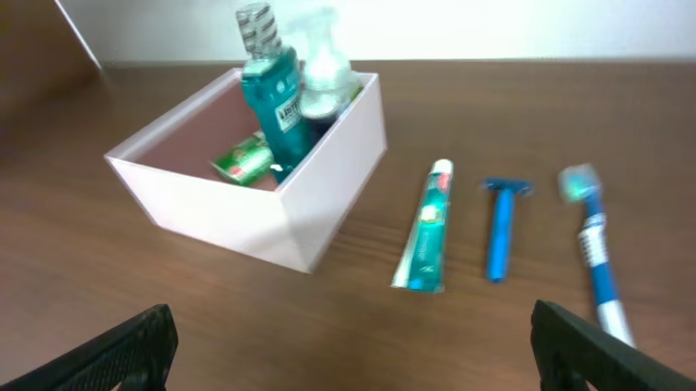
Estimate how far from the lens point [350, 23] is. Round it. approx. 61 centimeters
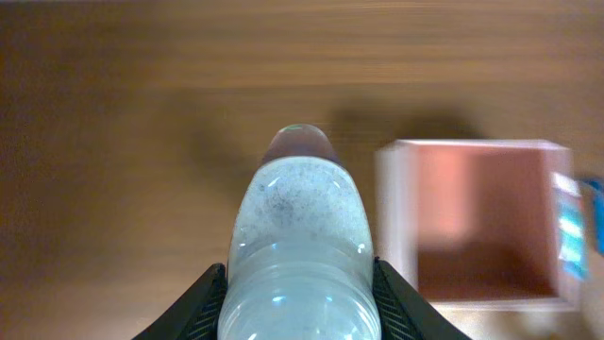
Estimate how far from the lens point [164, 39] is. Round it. approx. 46 centimeters
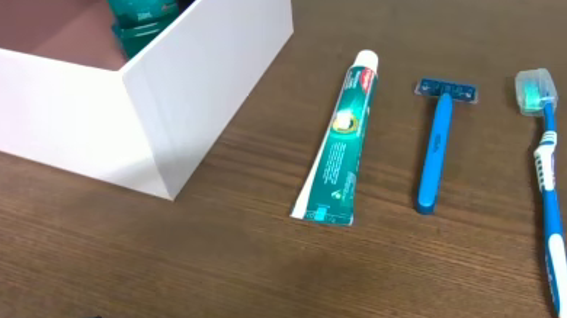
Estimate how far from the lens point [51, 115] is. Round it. approx. 27 centimeters
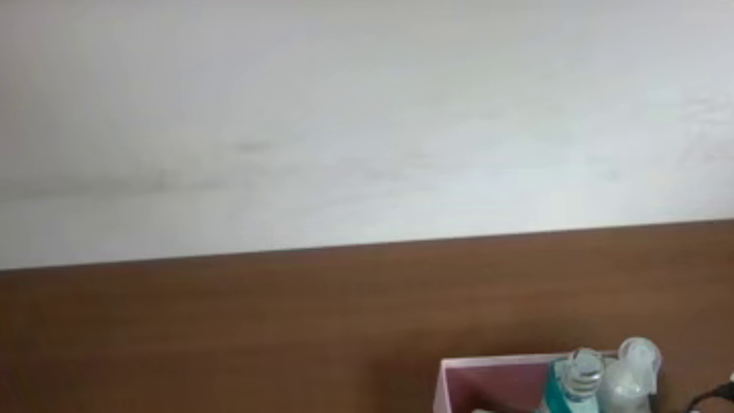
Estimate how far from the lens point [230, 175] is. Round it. approx. 80 centimeters
